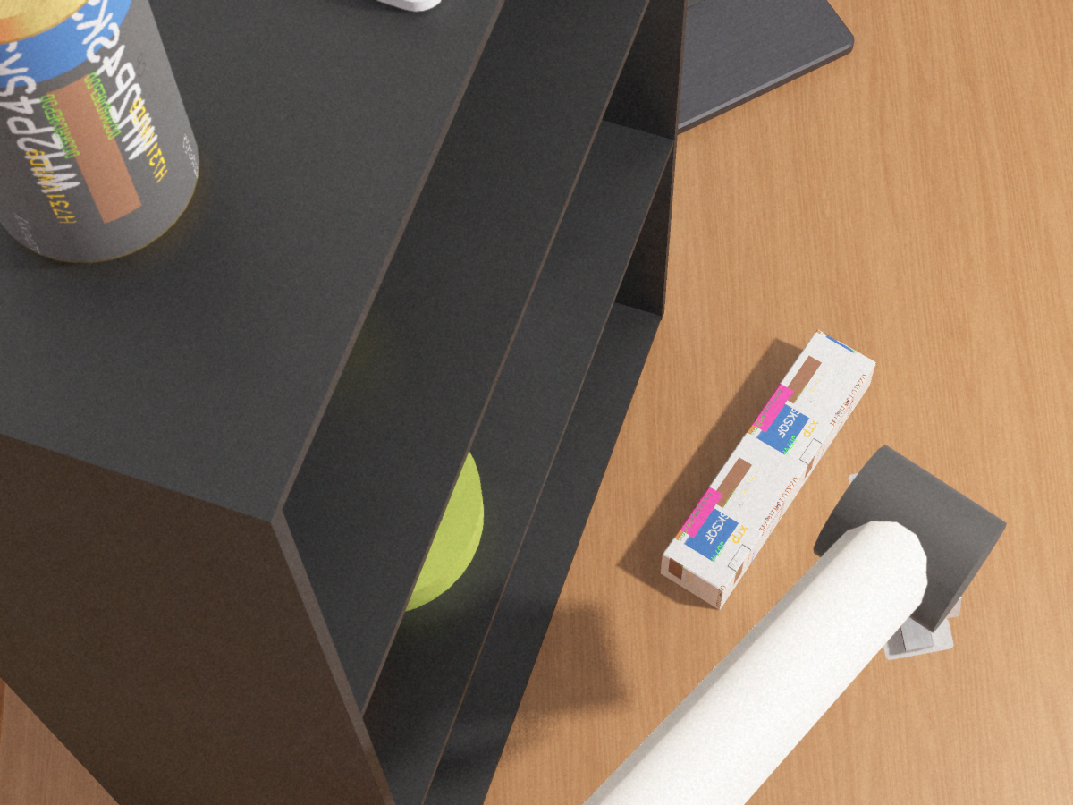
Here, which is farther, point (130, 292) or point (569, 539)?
point (569, 539)

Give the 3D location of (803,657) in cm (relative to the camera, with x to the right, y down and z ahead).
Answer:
(9.8, 9.4, 71.1)

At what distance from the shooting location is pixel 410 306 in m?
0.844

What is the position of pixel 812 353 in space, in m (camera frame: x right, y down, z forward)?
(0.184, -0.032, 1.291)

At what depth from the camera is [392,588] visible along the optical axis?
2.589ft

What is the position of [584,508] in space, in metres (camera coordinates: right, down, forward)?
(0.032, 0.070, 1.281)

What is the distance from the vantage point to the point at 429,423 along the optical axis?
2.690ft

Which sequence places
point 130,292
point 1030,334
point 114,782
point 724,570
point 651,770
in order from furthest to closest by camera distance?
point 1030,334
point 724,570
point 114,782
point 651,770
point 130,292

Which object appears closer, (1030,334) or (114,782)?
(114,782)

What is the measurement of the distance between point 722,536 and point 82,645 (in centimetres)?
53.5

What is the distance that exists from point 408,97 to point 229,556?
0.516ft

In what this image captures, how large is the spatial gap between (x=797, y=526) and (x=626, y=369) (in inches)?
6.23

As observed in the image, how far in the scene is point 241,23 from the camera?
2.094 ft

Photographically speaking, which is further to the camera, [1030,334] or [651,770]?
[1030,334]

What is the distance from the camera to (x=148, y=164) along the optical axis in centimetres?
56.9

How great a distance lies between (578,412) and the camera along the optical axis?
1310 mm

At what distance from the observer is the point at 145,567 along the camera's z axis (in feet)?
2.150

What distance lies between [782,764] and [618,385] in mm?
279

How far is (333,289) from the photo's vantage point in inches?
23.43

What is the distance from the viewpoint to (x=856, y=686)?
1.231 metres

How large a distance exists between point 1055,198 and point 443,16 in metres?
0.843

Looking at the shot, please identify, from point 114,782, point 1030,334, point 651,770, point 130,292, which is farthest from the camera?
point 1030,334

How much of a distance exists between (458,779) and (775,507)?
26.5cm
